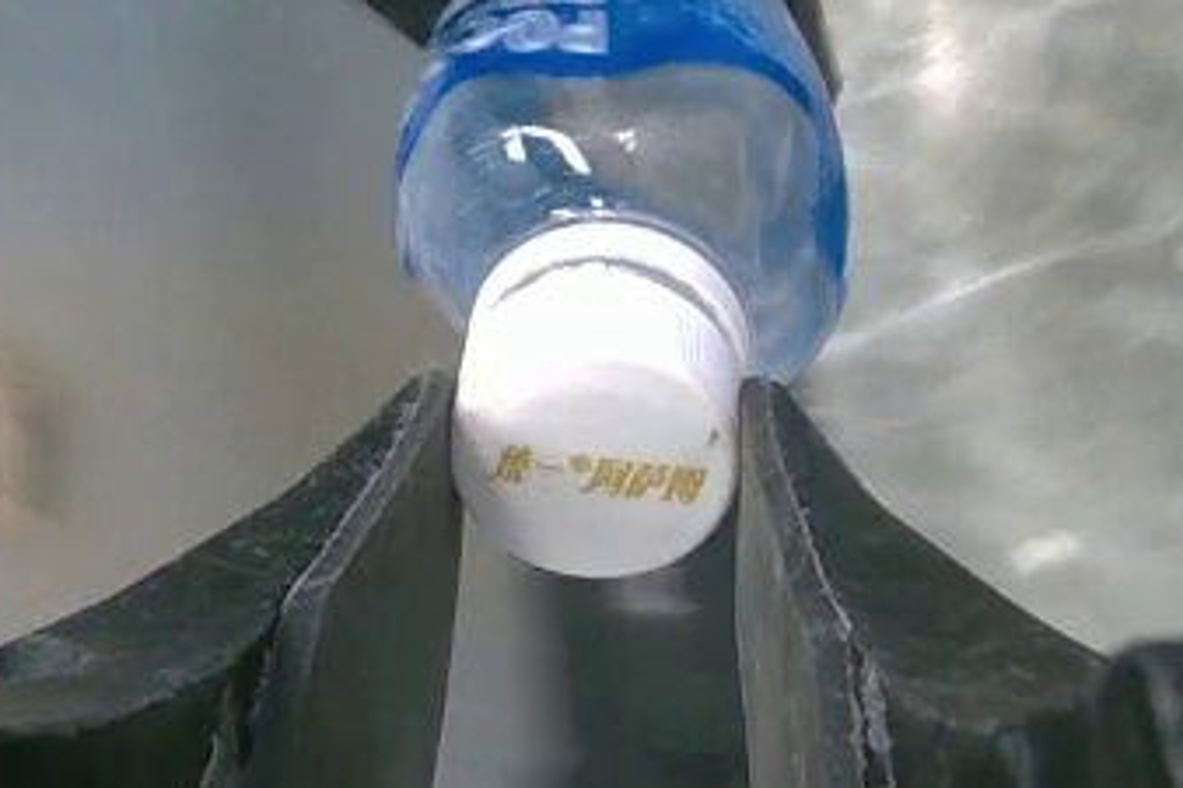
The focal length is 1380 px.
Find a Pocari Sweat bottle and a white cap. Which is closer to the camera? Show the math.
Pocari Sweat bottle: pixel (624, 162), depth ≈ 16.3 cm
White cap: pixel (607, 337), depth ≈ 13.5 cm
Comparison: 13.5 < 16.3
Closer to the camera: white cap
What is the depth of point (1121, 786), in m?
0.034
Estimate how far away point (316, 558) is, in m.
0.095
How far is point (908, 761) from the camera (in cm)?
4.5
